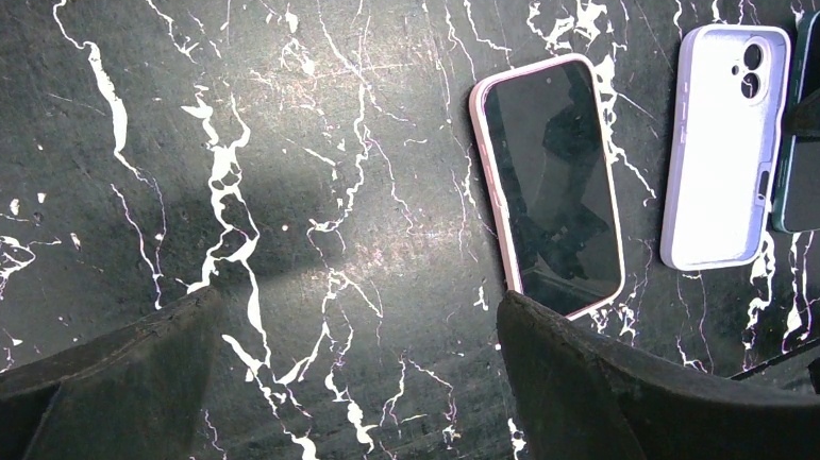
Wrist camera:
Q1. The teal phone — left of the gripper or not? True or false?
A1. False.

Q2. how much further forward from the gripper tips to the teal phone
A2. 14.3 centimeters.

